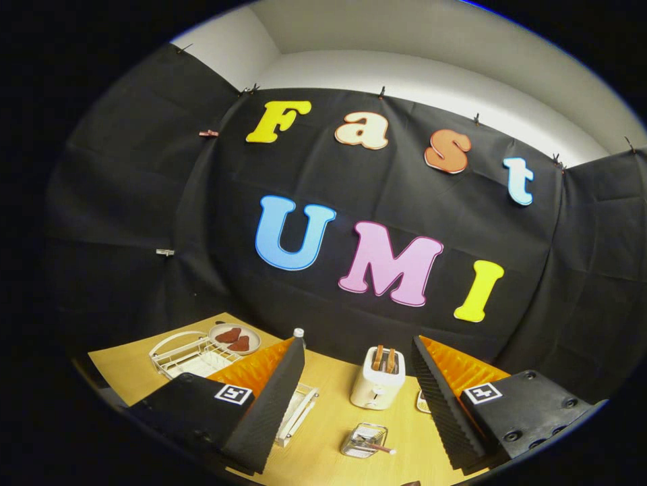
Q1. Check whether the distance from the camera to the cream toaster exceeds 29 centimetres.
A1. Yes

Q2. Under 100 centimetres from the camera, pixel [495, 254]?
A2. Yes

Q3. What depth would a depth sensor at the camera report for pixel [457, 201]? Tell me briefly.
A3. The estimated depth of pixel [457, 201] from the camera is 72.4 centimetres.

